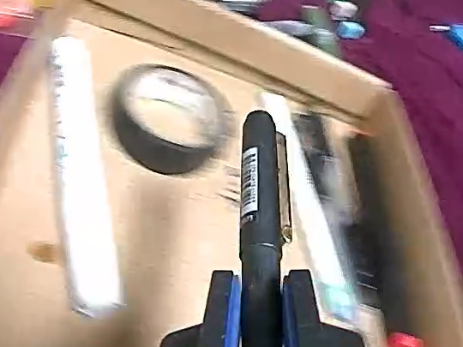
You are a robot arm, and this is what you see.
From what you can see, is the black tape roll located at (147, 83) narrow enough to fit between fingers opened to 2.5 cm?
nope

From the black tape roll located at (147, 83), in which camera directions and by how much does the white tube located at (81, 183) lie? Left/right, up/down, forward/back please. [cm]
left 1.4 cm; down 4.6 cm; back 5.9 cm

